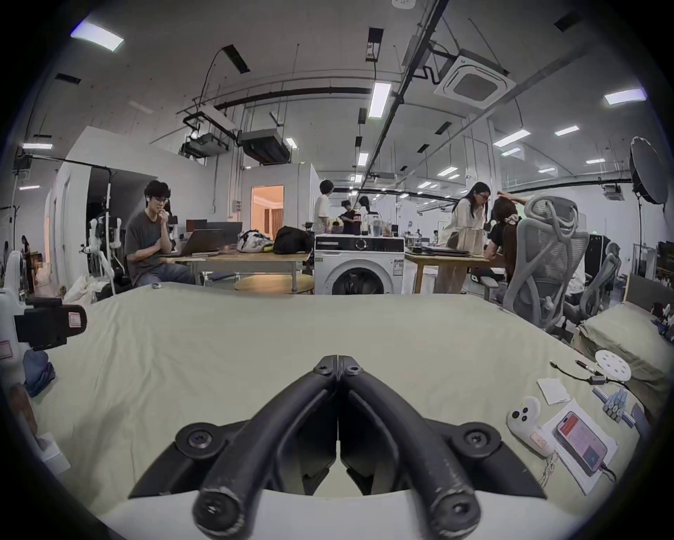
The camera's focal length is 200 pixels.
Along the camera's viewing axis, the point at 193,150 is 398.4 centimetres out.
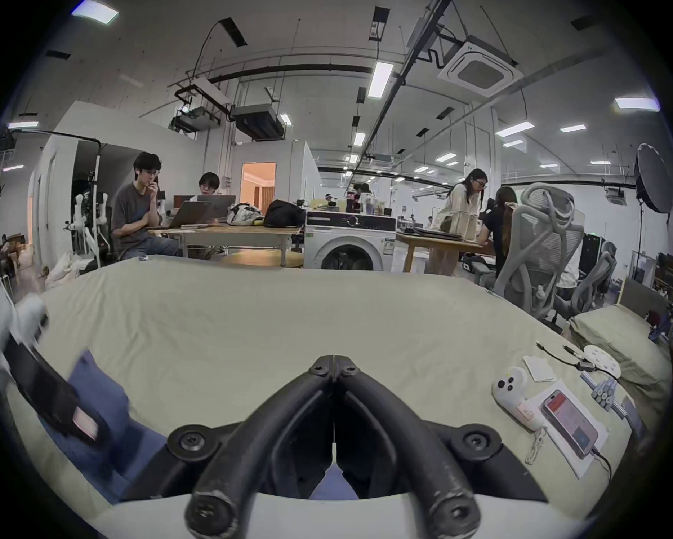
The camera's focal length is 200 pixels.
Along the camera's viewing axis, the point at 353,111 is 574.7 centimetres out.
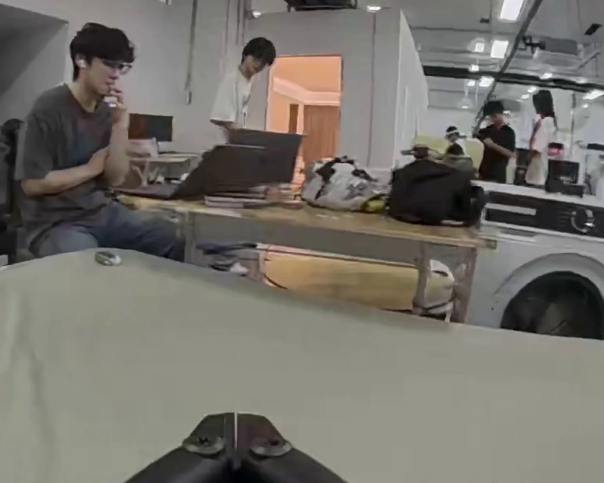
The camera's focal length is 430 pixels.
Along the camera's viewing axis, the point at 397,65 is 568.8 centimetres out.
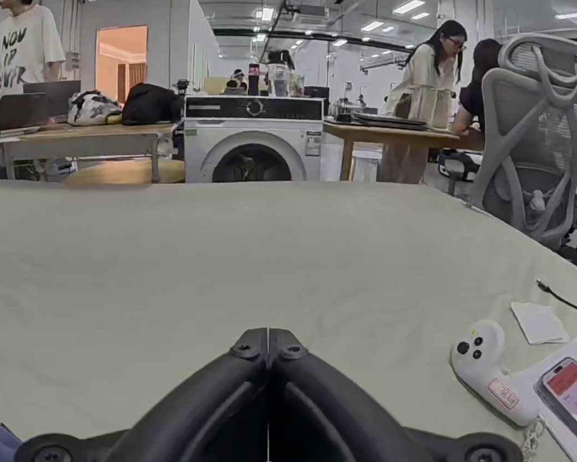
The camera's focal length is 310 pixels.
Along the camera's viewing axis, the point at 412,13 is 588.9 centimetres out.
